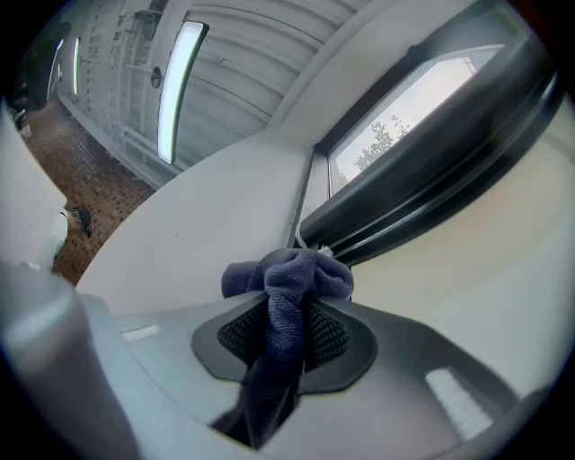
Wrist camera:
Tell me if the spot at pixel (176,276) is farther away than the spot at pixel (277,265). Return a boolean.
True
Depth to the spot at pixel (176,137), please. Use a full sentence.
The distance between the lens and the spot at pixel (176,137) is 90.4cm.
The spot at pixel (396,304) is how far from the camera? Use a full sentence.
In camera coordinates, the spot at pixel (396,304) has a depth of 13.2cm.
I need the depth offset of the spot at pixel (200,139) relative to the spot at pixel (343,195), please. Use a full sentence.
The difference in camera distance, the spot at pixel (200,139) minus the spot at pixel (343,195), is 104.5cm.
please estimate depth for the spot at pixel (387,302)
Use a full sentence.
From where the picture was taken, the spot at pixel (387,302) is about 14.4cm away.
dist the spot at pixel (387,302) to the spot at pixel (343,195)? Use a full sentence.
The direct distance between the spot at pixel (387,302) and the spot at pixel (343,195) works out to 15.8cm.
